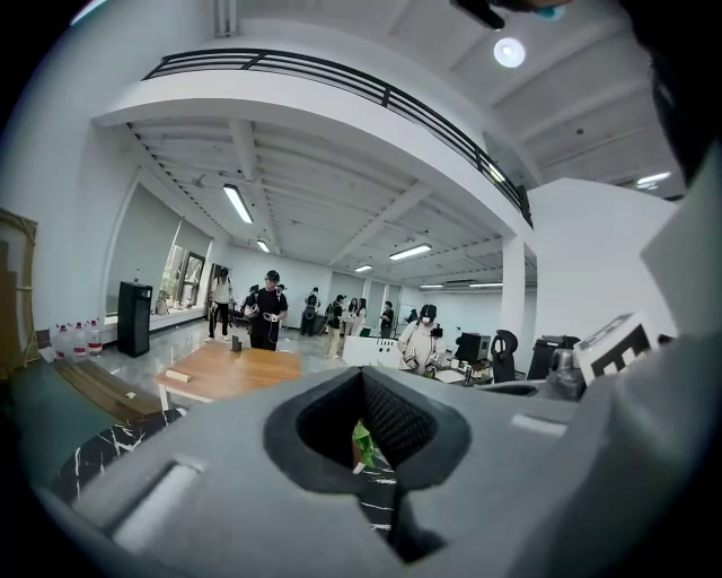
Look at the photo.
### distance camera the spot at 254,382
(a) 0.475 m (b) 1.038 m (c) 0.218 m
b

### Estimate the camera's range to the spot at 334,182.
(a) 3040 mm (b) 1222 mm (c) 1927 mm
c

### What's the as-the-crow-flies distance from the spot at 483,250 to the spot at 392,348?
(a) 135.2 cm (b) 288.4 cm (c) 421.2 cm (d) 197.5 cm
b

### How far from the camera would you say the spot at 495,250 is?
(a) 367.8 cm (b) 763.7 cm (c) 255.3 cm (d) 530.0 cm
c

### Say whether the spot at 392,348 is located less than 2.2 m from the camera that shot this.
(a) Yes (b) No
b

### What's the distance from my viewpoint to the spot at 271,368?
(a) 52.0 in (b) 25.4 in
a

